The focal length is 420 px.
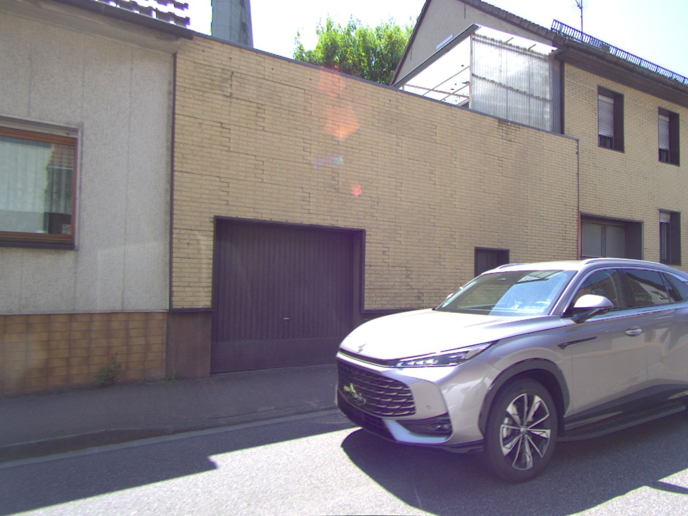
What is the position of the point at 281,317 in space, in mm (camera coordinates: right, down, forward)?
(-970, 897, 6683)

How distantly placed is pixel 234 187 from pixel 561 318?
454 cm

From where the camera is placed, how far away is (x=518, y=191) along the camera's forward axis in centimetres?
861

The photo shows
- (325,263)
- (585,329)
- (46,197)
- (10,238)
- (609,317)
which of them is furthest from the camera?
(325,263)

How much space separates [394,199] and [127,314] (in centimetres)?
431

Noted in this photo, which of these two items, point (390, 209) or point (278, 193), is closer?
point (278, 193)

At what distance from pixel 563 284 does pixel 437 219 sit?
121 inches

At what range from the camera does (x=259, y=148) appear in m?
6.28

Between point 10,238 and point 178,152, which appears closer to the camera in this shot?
point 10,238

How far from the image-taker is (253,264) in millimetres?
6595

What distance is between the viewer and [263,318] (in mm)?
6595

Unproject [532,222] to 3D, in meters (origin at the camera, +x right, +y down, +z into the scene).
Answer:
(4.01, -0.74, 8.75)

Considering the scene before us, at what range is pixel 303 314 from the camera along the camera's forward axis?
22.7 ft

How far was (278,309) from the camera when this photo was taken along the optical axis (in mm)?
6736

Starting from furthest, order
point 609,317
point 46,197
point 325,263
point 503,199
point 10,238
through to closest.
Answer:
point 503,199 → point 325,263 → point 46,197 → point 10,238 → point 609,317

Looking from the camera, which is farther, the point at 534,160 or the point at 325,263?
the point at 534,160

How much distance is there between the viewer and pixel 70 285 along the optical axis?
5.26m

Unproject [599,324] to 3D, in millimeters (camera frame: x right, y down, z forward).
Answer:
(2156, 544, 3436)

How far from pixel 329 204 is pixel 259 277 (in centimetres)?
154

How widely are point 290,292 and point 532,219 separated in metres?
5.41

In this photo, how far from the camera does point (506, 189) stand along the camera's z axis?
8.41 meters

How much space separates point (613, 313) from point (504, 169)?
17.6 feet

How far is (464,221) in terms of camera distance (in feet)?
26.0
